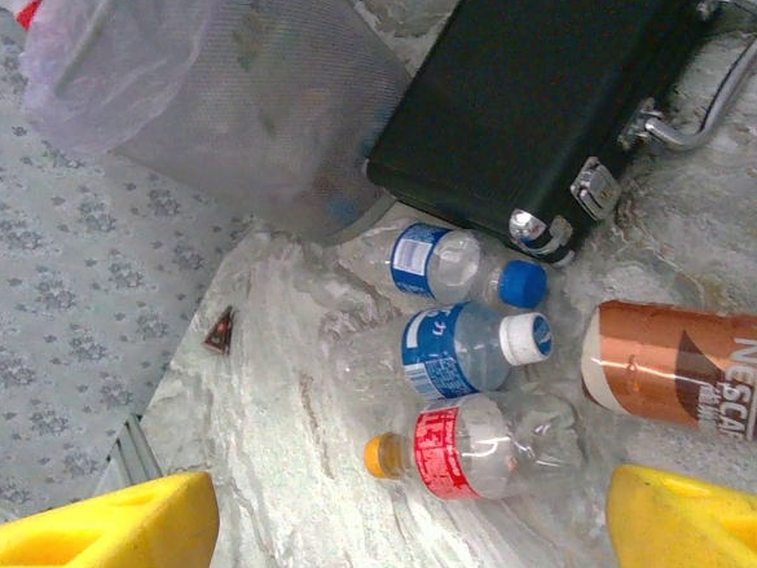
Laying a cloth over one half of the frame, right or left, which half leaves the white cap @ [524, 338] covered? Right
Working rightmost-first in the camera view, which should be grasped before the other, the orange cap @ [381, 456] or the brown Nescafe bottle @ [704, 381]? The brown Nescafe bottle
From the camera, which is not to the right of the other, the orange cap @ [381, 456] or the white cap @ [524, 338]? The orange cap
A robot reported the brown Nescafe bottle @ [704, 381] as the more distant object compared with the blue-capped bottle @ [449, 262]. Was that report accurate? No
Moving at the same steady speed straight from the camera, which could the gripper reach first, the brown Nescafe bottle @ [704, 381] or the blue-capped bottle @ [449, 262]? The brown Nescafe bottle
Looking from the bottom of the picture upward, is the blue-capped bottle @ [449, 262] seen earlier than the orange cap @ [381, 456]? No
